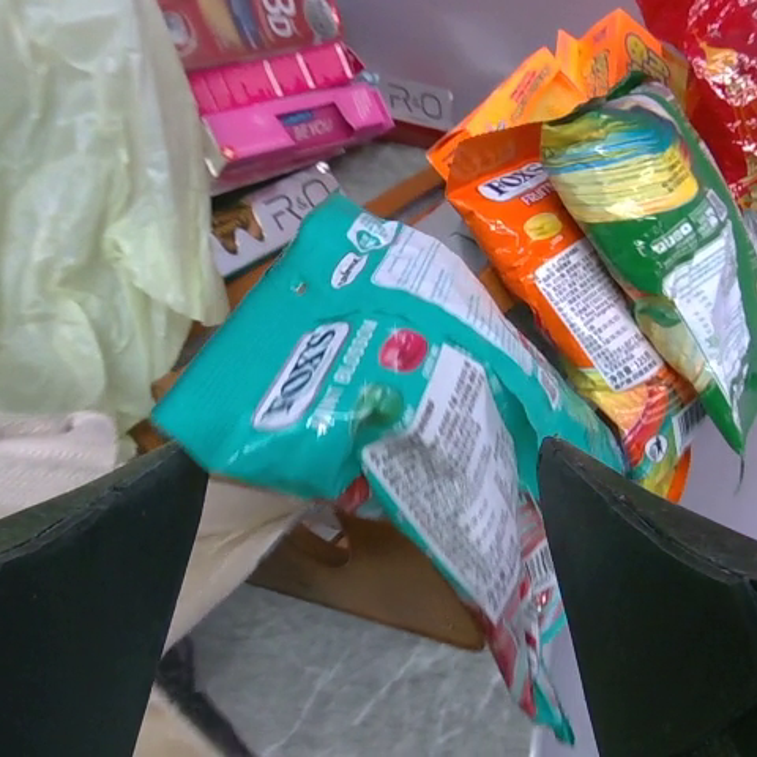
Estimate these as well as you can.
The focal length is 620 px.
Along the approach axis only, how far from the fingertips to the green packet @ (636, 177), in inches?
about 4.6 inches
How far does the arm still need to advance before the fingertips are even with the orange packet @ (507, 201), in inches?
about 5.2 inches
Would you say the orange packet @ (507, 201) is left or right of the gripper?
right
